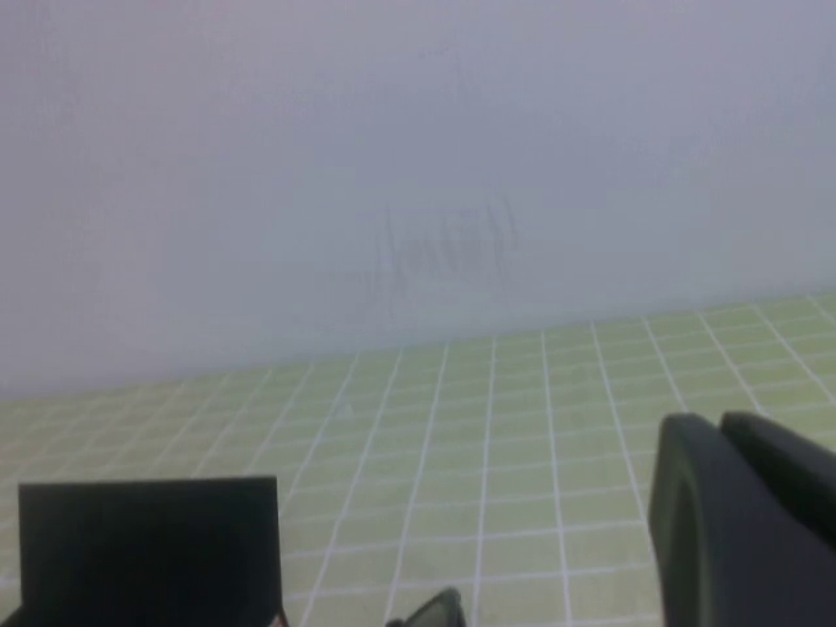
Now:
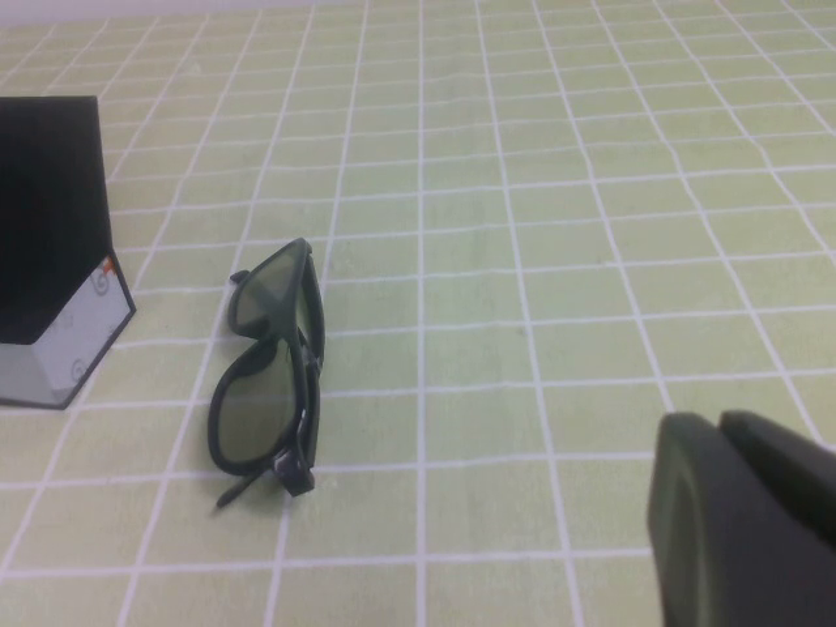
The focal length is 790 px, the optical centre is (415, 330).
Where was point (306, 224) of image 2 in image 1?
[453, 563]
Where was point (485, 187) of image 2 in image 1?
[623, 521]
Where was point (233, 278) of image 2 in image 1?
[388, 625]
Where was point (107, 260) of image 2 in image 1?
[277, 618]
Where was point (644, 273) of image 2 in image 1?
hidden
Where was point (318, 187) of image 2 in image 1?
[461, 525]
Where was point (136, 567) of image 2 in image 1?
out of view
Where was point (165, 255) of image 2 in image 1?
[324, 602]
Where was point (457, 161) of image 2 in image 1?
[593, 493]
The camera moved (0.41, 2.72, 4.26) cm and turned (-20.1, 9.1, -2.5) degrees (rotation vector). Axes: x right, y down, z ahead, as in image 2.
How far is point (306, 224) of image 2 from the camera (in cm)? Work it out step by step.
In image 1: (453, 563)
Lens distortion: small
Corrected for the turn = (453, 563) rotated by (20.1, -9.1, 2.5) degrees = (323, 278)
Disparity in y = 278 - 224 = 54 px
Pixels from centre = 278 - 330 = -52 px
Depth = (focal length × move down - pixels from centre × move ahead) / disparity = (790 × 2.72 - (-52) × 4.26) / 54 = (2148.8 - (-221.52)) / 54 = 2370.32 / 54 = 43.9 cm
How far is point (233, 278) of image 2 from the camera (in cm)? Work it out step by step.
In image 1: (388, 625)
Lens distortion: small
Corrected for the turn = (388, 625) rotated by (20.1, -9.1, 2.5) degrees = (259, 333)
Disparity in y = 333 - 278 = 55 px
Pixels from centre = 333 - 330 = 3 px
Depth = (focal length × move down - pixels from centre × move ahead) / disparity = (790 × 2.72 - 3 × 4.26) / 55 = (2148.8 - 12.78) / 55 = 2136.02 / 55 = 38.8 cm
